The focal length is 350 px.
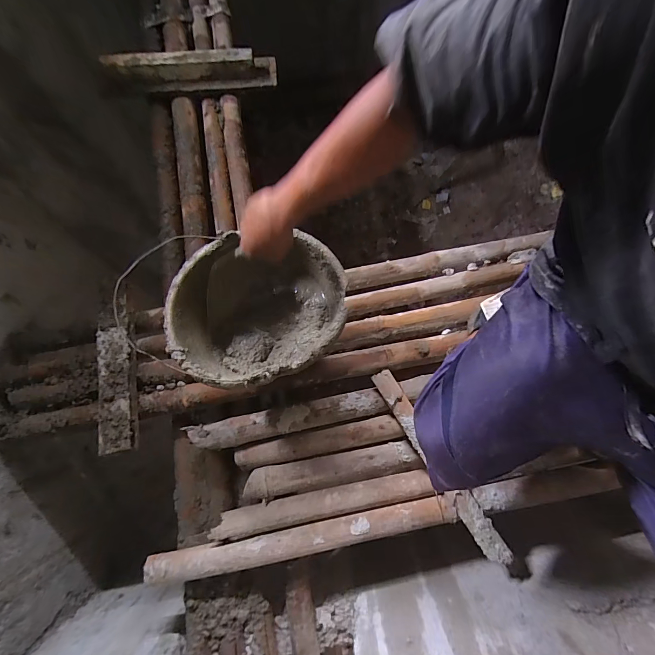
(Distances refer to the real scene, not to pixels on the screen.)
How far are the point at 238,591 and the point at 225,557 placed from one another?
0.309 feet

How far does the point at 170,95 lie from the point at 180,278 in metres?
0.646

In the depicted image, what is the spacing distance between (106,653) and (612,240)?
1026mm

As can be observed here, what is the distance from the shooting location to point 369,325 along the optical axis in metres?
0.731

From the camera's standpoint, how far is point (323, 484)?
0.687 meters

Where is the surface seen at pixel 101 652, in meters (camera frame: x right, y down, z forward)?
(-0.437, 0.630, 0.682)

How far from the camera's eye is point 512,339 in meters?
0.441

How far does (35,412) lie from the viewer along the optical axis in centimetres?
73.0

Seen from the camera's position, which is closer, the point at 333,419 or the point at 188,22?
the point at 333,419

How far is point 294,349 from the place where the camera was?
2.002 feet

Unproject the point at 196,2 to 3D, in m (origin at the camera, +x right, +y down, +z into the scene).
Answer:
(-0.375, -0.927, 0.980)

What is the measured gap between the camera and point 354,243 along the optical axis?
2.427 metres

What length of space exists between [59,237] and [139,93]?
48.5 centimetres

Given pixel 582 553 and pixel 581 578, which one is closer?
pixel 581 578

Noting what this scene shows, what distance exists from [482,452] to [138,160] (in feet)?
5.164

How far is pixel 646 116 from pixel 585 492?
747 millimetres

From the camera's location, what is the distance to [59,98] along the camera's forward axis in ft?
3.486

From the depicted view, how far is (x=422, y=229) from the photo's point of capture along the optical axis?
8.143ft

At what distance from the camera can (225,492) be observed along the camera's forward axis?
2.387 ft

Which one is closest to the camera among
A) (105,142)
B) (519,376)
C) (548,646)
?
(519,376)

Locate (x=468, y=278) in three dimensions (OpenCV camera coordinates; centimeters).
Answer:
(30.0, -10.3, 74.3)

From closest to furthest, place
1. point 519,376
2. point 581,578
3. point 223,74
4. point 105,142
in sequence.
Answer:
point 519,376 → point 581,578 → point 223,74 → point 105,142

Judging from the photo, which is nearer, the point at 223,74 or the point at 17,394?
the point at 17,394
